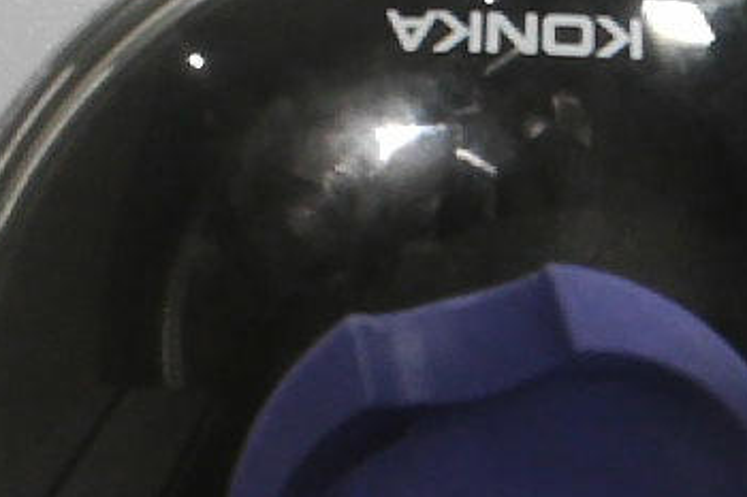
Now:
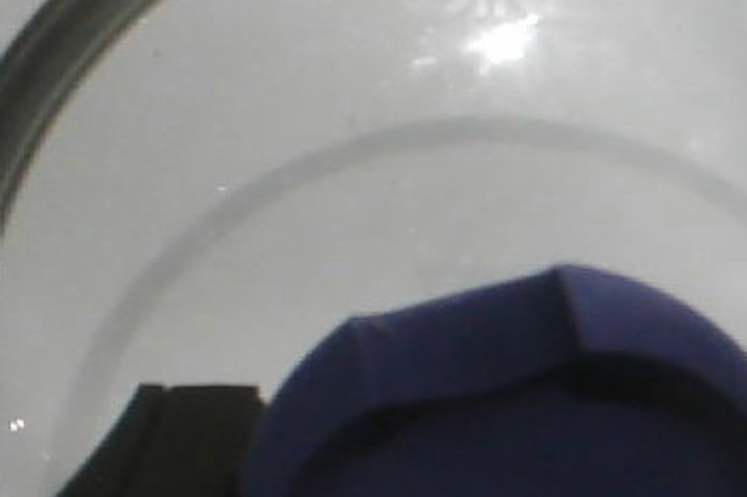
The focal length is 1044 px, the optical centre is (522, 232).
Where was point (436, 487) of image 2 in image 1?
moved
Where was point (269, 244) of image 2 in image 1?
out of view
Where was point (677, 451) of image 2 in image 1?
on the gripper
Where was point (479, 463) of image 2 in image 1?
moved
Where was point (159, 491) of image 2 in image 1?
on the gripper
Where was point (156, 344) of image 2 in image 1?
out of view
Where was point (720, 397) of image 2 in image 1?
on the gripper
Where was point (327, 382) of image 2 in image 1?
on the gripper
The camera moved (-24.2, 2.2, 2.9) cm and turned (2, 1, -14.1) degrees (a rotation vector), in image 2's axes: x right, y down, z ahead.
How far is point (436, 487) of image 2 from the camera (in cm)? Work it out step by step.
In image 1: it moved, so can't triangulate
Depth: about 9.2 cm
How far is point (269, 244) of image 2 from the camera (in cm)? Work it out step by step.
In image 1: out of view, so can't triangulate
Depth: about 20.2 cm
